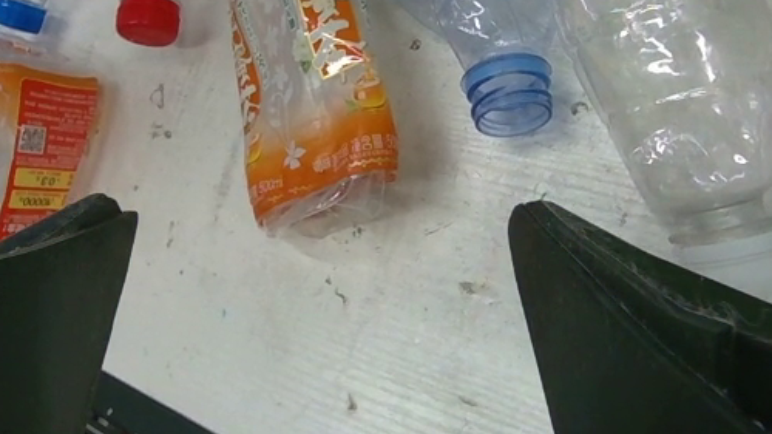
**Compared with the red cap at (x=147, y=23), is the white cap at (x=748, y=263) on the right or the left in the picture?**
Right.

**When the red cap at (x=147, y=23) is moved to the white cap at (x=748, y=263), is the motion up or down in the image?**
Down.

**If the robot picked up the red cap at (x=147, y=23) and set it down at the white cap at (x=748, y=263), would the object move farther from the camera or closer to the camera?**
Closer.

